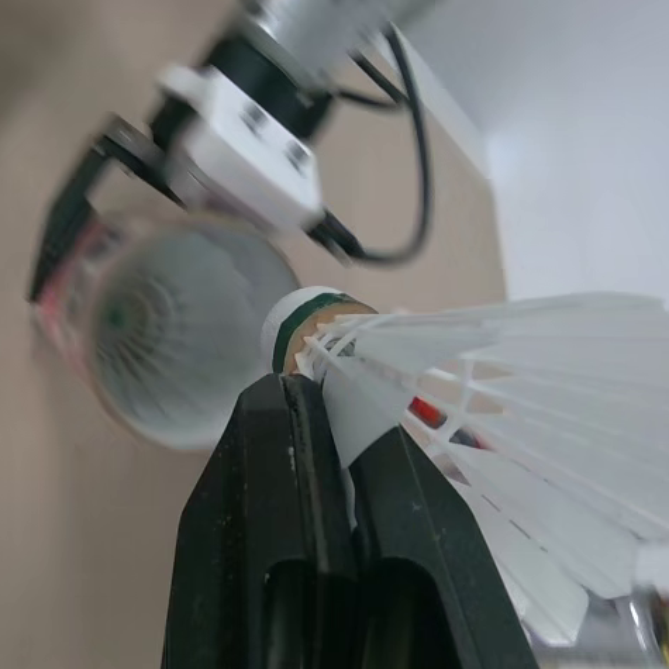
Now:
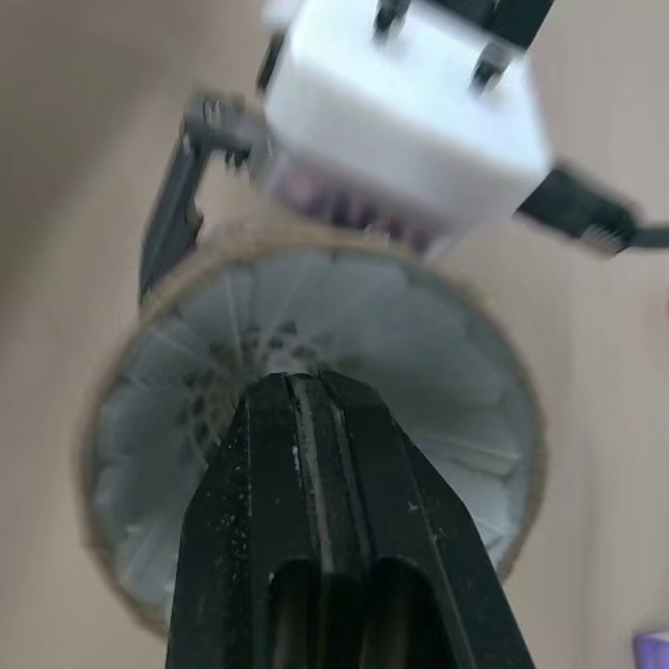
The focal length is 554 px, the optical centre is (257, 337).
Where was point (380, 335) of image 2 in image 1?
[223, 268]
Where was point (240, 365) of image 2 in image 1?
[139, 279]
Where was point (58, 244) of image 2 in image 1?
out of view
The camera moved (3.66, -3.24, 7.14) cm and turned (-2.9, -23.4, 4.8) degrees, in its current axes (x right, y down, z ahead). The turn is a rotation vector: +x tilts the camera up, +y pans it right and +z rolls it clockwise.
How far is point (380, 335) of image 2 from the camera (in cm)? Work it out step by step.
Match in image 1: (223, 268)
Lens distortion: small
With the camera's turn undone = (223, 268) rotated by (2.9, 23.4, -4.8) degrees = (450, 227)
Disparity in y = 227 - 335 = -108 px
Pixels from centre = 227 - 337 = -110 px
Depth = (focal length * move down - pixels from centre * move ahead) / disparity = (554 * (-3.24) - (-110) * 7.14) / (-108) = (-1794.96 - (-785.4)) / (-108) = -1009.56 / (-108) = 9.3 cm
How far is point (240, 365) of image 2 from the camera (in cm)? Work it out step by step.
Match in image 1: (139, 279)
Lens distortion: small
With the camera's turn undone = (139, 279) rotated by (2.9, 23.4, -4.8) degrees = (363, 251)
Disparity in x = 363 - 240 = 123 px
Pixels from centre = 363 - 257 = 106 px
Depth = (focal length * move right - pixels from centre * move ahead) / disparity = (554 * 3.66 - 106 * 7.14) / 123 = (2027.64 - 756.84) / 123 = 1270.8 / 123 = 10.3 cm
